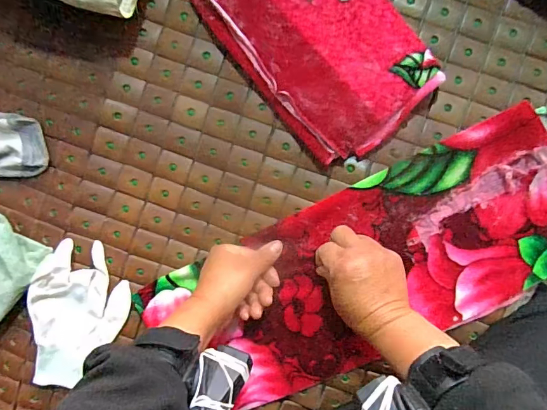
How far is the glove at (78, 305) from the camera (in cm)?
45.3
